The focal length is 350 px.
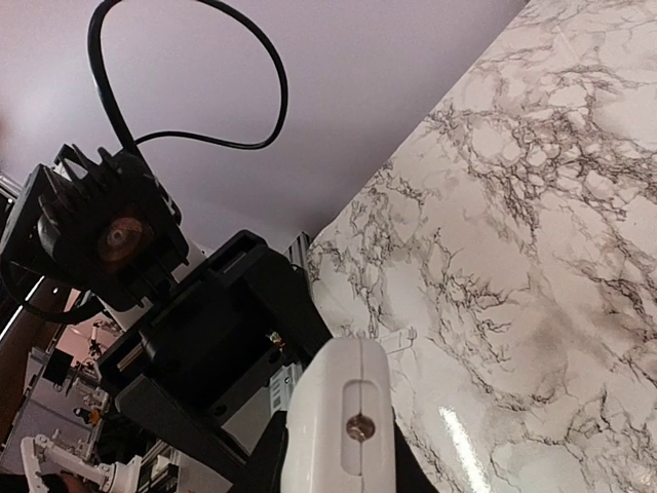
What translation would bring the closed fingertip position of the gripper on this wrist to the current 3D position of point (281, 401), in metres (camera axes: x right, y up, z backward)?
(-0.058, -0.177, -0.385)

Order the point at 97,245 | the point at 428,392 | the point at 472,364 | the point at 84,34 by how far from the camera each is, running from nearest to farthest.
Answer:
the point at 97,245, the point at 472,364, the point at 428,392, the point at 84,34

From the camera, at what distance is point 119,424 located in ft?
8.29

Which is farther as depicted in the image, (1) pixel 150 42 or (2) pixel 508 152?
(1) pixel 150 42

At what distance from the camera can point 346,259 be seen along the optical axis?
21.73 inches

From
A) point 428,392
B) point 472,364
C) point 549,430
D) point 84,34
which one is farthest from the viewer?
point 84,34

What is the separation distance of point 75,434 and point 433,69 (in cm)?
387.0

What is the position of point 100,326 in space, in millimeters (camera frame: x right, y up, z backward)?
(-2417, -898, -3300)

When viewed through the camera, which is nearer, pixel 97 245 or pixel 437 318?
pixel 97 245

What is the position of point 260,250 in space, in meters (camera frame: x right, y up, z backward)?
(-0.026, -0.003, -0.151)

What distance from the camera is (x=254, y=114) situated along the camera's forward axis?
60.8 centimetres

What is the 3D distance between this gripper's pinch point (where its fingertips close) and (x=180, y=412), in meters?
0.06

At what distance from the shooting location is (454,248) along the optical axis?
0.37 meters

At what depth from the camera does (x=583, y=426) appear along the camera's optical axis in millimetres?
172

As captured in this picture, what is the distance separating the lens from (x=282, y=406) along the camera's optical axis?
0.47 m

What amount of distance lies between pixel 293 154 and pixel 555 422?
1.950 ft

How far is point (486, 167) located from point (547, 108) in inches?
4.42

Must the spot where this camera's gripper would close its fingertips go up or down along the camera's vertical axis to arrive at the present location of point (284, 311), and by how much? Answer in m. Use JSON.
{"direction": "up", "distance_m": 0.025}

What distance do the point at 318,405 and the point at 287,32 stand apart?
625mm

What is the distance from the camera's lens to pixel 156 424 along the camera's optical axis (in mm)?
109

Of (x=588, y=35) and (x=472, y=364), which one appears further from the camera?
(x=588, y=35)

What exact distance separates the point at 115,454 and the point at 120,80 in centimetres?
310.4

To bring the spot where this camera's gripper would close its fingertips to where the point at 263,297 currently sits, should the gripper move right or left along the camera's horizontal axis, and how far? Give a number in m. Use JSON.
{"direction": "left", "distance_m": 0.025}

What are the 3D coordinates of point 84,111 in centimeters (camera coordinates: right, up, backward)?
(-45.9, 25.8, -55.0)

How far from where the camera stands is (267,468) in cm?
6.3

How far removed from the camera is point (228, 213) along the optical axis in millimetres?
707

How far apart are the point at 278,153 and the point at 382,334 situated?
15.94 inches
